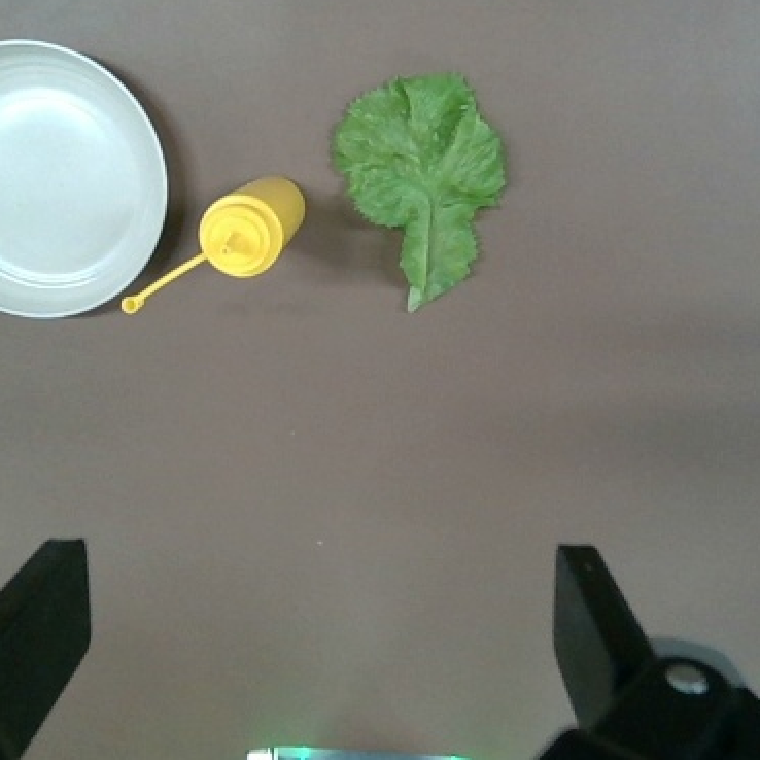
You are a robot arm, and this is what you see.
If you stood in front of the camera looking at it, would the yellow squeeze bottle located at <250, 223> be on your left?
No.
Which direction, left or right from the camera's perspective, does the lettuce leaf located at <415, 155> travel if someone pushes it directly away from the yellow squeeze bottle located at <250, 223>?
Right.
